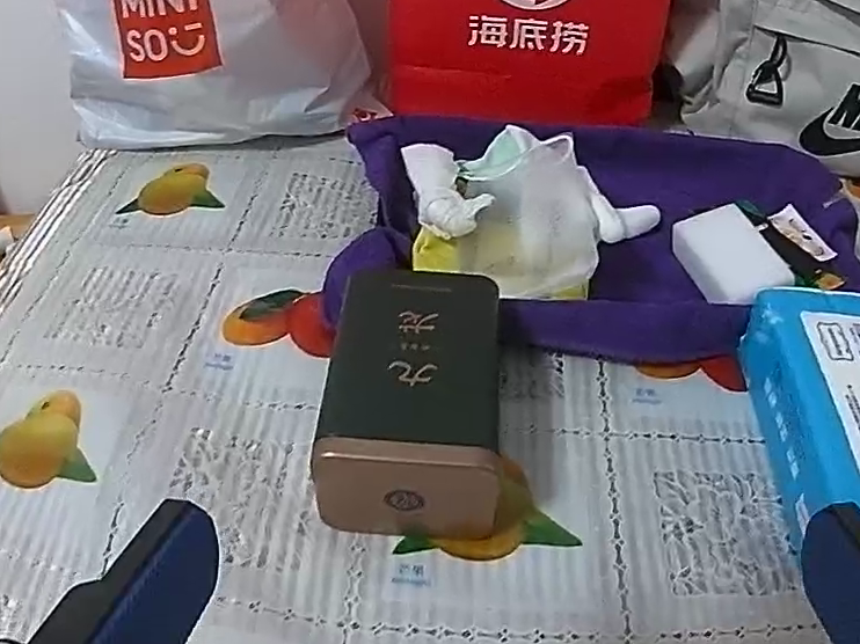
Input: When shrinking the frame from the right edge only, which survives the crop longest, the white sponge or the blue tissue pack?
(A) the blue tissue pack (B) the white sponge
Output: (B)
Input: Which direction, right or left as seen in the image, should the white sponge be nudged to get it closer to the blue tissue pack?
(A) right (B) left
Output: (A)
